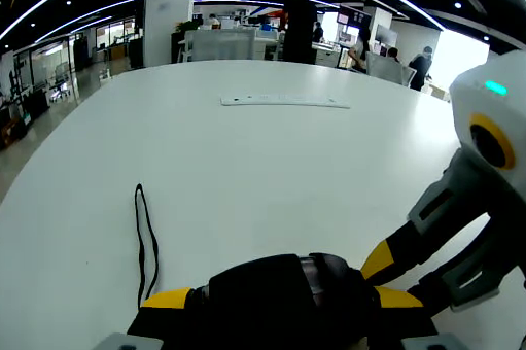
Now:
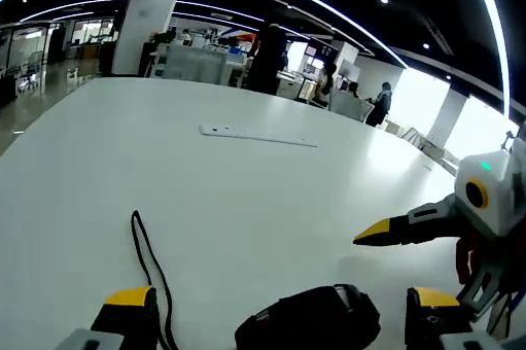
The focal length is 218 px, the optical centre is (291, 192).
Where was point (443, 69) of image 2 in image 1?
[479, 29]
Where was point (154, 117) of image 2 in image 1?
[175, 98]
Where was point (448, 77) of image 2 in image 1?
[486, 38]
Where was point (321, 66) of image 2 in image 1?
[356, 33]
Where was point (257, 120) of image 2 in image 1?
[283, 87]
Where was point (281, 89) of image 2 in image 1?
[319, 59]
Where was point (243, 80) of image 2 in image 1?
[279, 55]
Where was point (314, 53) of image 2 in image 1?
[346, 20]
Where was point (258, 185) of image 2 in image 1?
[276, 148]
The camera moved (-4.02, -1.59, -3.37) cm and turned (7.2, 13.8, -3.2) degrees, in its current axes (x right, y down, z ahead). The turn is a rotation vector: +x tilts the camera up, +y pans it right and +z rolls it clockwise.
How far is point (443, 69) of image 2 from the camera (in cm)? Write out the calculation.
Same point in image 1: (479, 29)
Lens distortion: too large to triangulate
Depth ≈ 378.9 cm
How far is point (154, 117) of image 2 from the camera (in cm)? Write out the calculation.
Same point in image 1: (175, 98)
Lens distortion: too large to triangulate
Depth ≈ 38.6 cm
